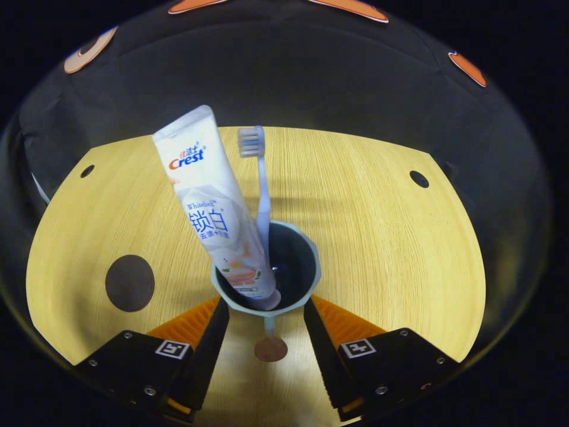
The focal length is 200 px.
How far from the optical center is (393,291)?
21.4cm

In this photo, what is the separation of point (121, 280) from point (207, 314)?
0.191 meters

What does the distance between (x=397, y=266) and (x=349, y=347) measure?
8.59 inches

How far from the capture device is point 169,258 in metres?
0.212

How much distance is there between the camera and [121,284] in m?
0.177

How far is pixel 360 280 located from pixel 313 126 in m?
0.354

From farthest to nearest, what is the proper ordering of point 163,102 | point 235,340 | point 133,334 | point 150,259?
point 163,102 > point 150,259 > point 235,340 > point 133,334

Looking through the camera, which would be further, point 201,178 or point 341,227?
point 341,227

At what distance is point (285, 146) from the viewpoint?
1.146 feet

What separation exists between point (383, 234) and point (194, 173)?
0.272m

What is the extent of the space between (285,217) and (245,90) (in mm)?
288

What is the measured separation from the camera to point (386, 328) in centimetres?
18.4

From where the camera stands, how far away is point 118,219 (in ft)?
0.760

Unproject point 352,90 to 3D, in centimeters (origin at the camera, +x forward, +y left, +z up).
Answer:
(27.9, -14.2, 27.0)

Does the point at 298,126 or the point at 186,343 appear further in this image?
the point at 298,126

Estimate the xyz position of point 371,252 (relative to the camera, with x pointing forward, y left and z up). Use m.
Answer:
(0.245, -0.124, -0.061)

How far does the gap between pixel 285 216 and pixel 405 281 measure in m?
0.214

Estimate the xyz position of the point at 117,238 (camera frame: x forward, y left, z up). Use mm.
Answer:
(214, 264, -44)

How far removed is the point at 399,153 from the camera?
38.5cm

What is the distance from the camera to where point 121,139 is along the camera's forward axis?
1.139 ft

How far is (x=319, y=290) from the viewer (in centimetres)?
21.2

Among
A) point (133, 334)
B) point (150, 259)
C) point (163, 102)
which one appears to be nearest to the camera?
point (133, 334)

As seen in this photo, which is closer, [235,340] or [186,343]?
[186,343]
